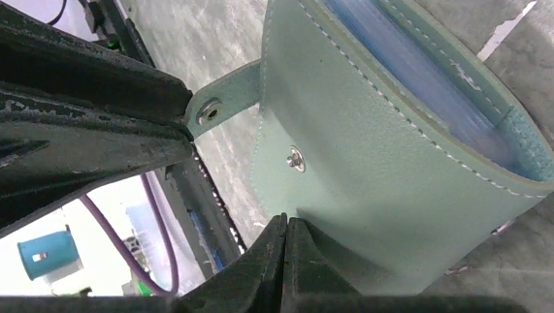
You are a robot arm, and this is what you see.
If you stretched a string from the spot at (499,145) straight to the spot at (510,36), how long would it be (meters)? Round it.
It comes to 0.02 m.

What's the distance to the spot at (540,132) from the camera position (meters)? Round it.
The depth is 0.08 m.

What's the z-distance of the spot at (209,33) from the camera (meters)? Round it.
The depth is 0.22 m.

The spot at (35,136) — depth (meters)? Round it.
Maybe 0.10 m.

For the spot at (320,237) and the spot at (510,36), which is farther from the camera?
Farther: the spot at (320,237)

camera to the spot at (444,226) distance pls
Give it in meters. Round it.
Estimated at 0.09 m.

